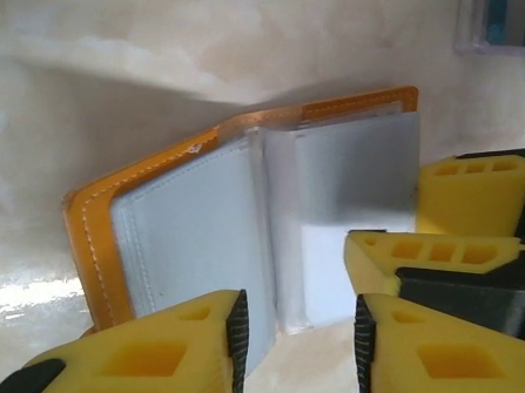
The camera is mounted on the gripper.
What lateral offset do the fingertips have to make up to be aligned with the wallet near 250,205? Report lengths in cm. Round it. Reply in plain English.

Estimate: 2 cm to the left.

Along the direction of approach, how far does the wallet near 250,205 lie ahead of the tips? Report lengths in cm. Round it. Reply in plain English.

Looks like 8 cm.

